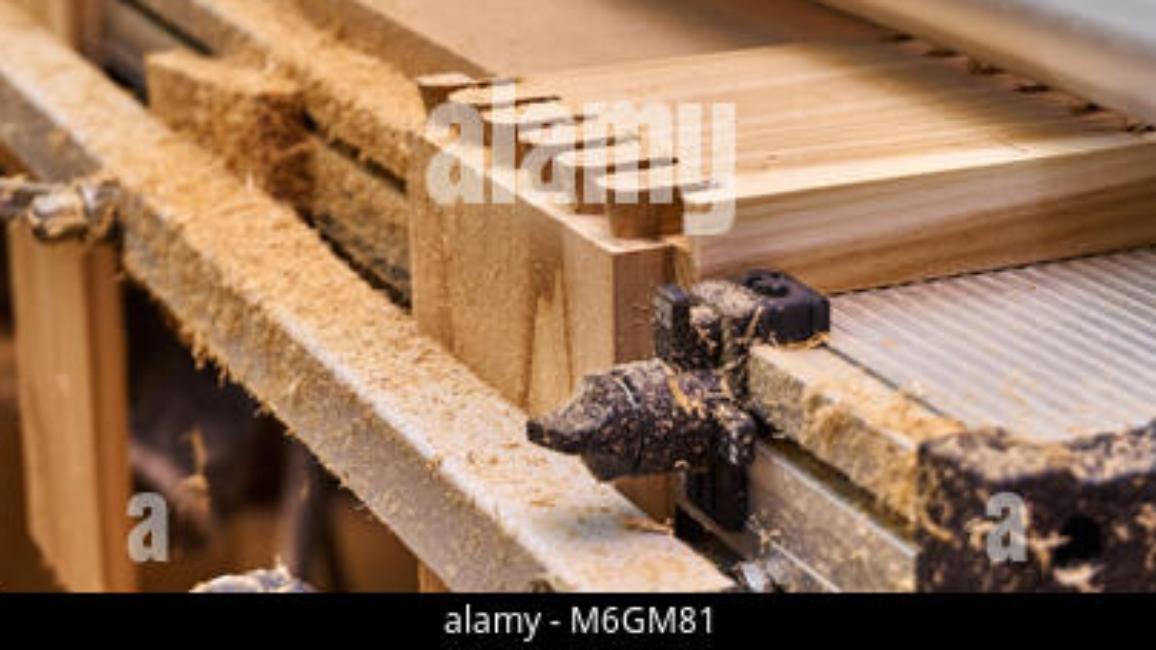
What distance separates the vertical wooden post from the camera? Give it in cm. 126.4 cm
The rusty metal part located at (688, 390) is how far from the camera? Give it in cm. 82.2 cm
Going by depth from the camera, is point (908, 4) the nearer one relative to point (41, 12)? yep
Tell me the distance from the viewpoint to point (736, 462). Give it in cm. 82.4 cm
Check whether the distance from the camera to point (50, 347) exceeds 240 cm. nope
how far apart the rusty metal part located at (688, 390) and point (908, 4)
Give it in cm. 17.0 cm
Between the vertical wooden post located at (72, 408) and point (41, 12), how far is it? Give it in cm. 16.7 cm
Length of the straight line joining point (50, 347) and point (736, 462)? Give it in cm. 52.6 cm
